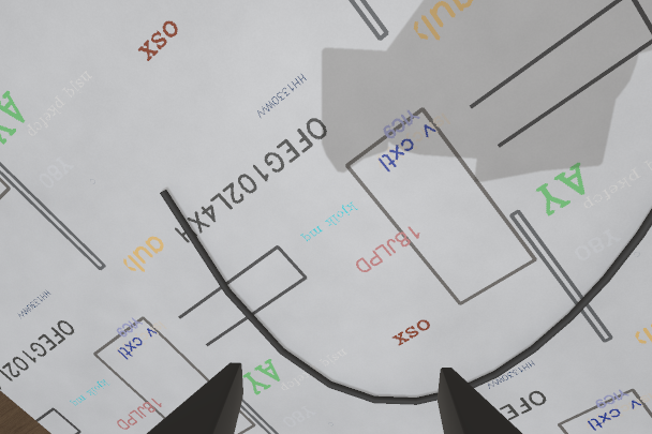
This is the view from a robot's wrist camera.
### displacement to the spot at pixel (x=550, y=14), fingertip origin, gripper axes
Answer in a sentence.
The hand-frame displacement from the fingertips to the spot at pixel (x=550, y=14) is 9.1 cm to the right, 10.8 cm up and 10.7 cm forward.

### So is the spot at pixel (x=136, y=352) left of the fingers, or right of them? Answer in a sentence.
To center on the spot at pixel (x=136, y=352), the arm must translate left.

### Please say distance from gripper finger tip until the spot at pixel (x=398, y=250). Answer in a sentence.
The spot at pixel (x=398, y=250) lies roughly 11.9 cm from the fingertips.

